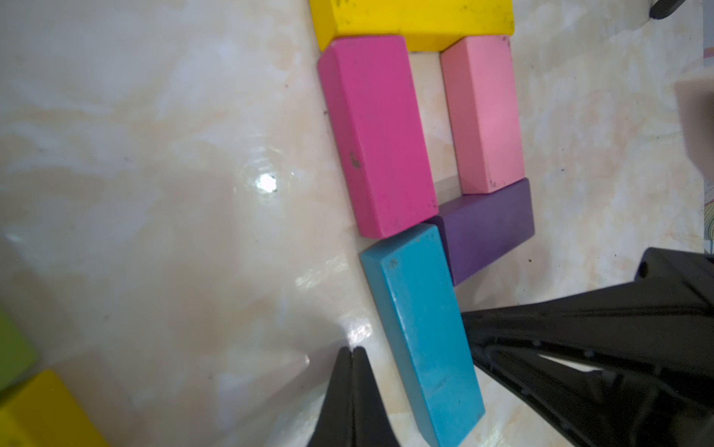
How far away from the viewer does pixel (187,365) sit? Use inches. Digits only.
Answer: 2.9
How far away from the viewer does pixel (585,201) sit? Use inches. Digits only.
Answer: 7.2
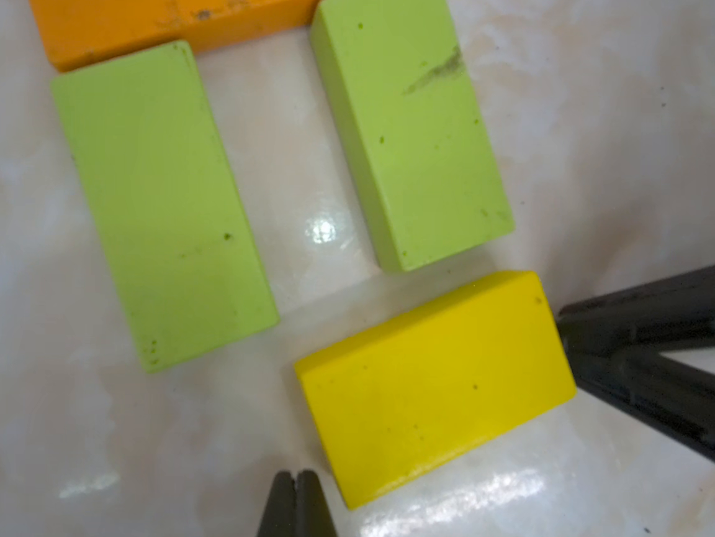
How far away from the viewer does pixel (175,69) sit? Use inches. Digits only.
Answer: 3.2
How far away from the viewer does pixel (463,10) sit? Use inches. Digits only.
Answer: 4.6
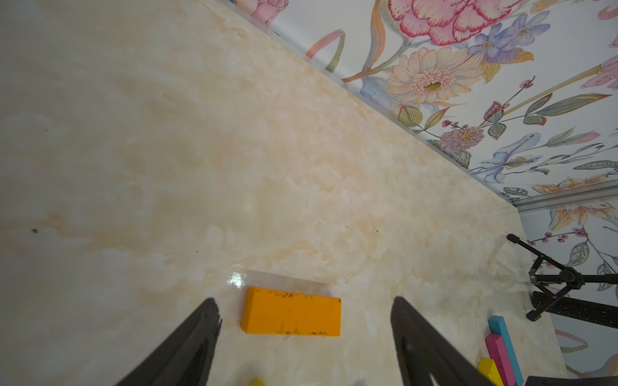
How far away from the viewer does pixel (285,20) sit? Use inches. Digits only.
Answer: 11.3
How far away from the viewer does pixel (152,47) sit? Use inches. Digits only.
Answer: 7.1
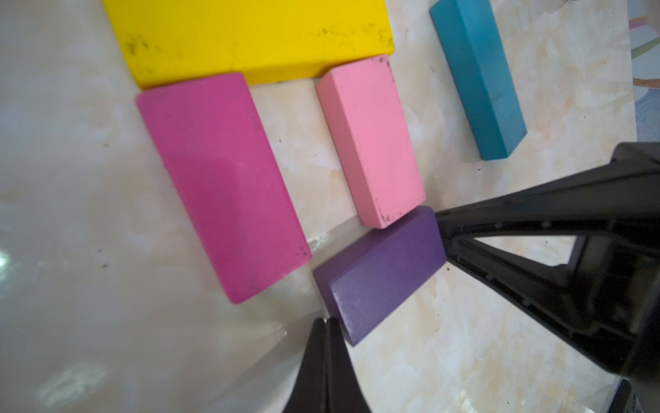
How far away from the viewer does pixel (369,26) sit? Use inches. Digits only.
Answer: 3.4
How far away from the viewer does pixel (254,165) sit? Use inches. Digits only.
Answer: 2.7
